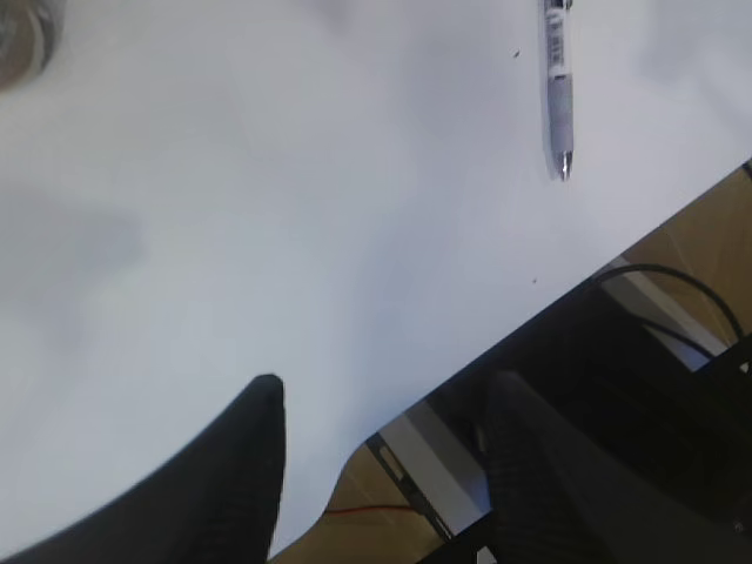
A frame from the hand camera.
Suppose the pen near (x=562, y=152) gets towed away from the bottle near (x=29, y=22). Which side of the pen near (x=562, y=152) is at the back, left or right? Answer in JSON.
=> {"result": "left"}
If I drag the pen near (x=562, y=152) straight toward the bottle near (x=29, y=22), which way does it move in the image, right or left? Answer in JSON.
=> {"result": "left"}
